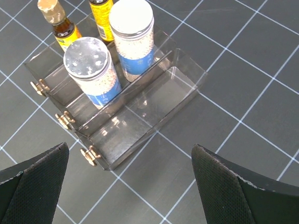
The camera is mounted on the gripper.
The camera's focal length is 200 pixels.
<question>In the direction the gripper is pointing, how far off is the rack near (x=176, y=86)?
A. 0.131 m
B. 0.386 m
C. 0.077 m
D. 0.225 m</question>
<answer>D</answer>
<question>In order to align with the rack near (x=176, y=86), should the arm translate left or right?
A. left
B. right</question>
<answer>B</answer>
